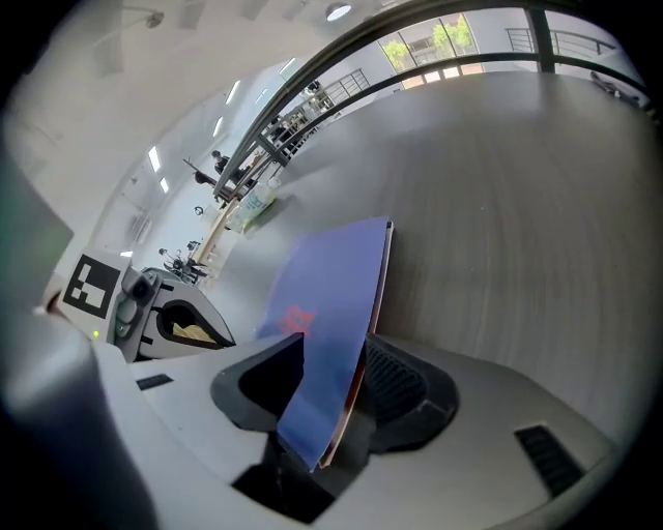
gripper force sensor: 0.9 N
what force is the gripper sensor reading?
0.9 N
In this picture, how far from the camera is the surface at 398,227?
14.1 centimetres
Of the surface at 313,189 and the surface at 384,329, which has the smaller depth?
the surface at 384,329
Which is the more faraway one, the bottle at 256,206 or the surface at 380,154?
the bottle at 256,206
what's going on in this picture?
a gripper with black fingers is holding a thin blue book or folder over a grey table, with railings and a bright indoor space in the background.
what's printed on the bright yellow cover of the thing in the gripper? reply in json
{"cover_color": "blue", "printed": "a small red or orange marking", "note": "the cover is blue, not yellow"}
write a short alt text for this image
fisheye view of a gripper pinching a slim blue booklet above a grey tabletop.
